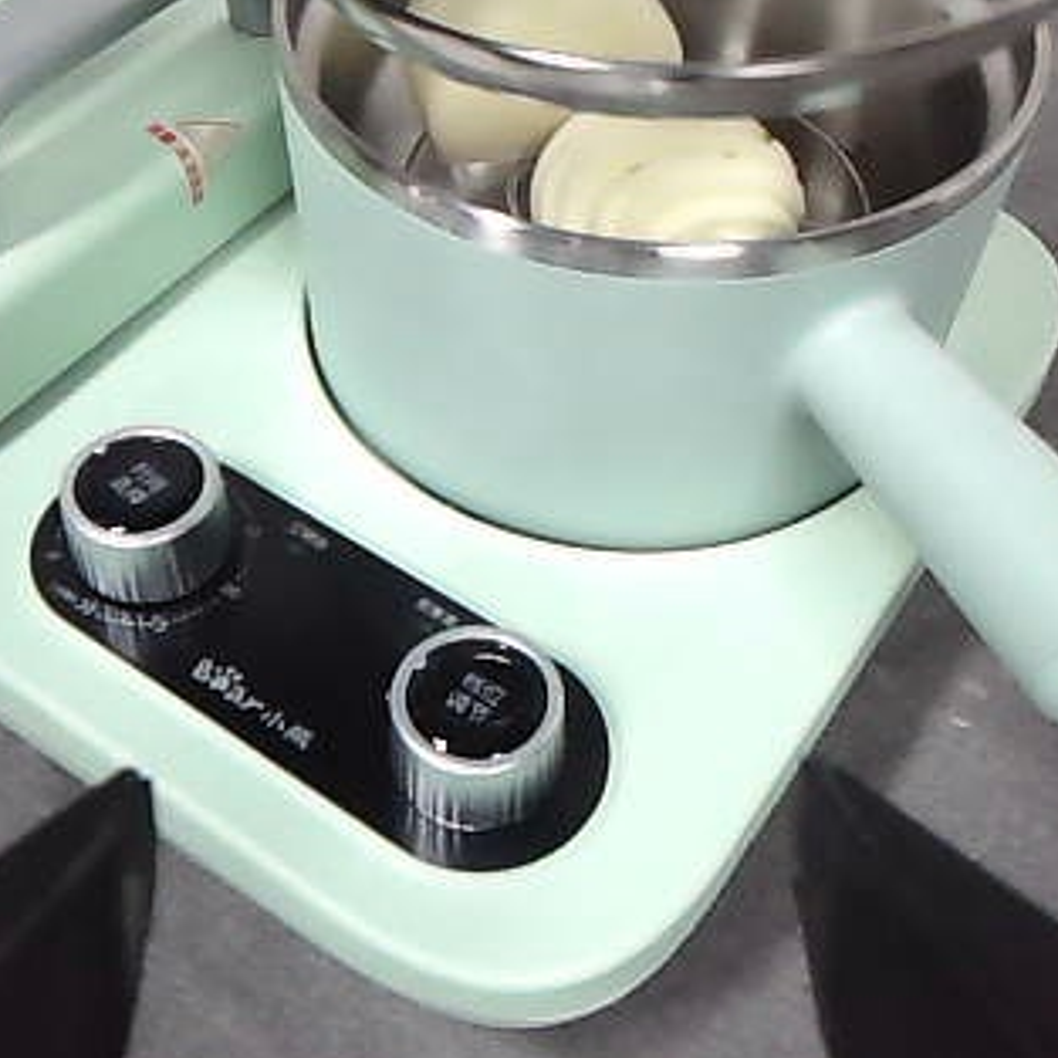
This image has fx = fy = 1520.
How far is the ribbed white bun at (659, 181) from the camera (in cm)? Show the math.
Actual size ≈ 5.6 cm
Opposite edges: (536, 176), (803, 188)
Size in pixels = sqrt((803 - 536)^2 + (188 - 176)^2) = 267 px
Depth = focal length * actual size / size in pixels = 1520 * 5.6 / 267 = 31.9 cm
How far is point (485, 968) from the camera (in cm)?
26.4
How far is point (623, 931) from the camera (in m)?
0.27
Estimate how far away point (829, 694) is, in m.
0.30
